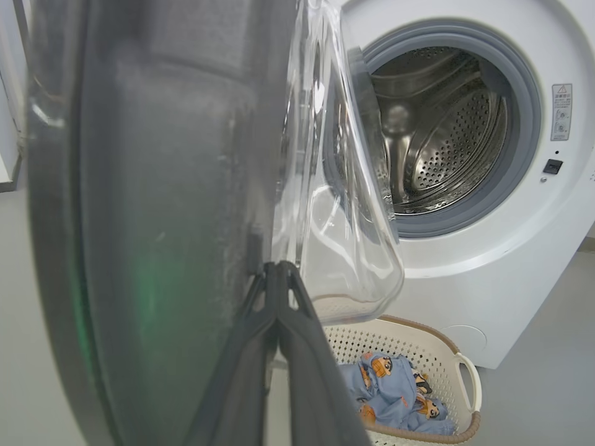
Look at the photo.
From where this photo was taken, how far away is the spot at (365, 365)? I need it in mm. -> 539
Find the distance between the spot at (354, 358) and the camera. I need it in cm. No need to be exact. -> 61
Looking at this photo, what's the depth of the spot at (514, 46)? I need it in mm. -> 385
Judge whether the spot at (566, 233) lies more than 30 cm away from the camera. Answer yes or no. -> Yes
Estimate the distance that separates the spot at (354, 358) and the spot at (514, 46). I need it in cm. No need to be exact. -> 57
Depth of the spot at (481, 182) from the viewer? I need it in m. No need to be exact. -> 0.49
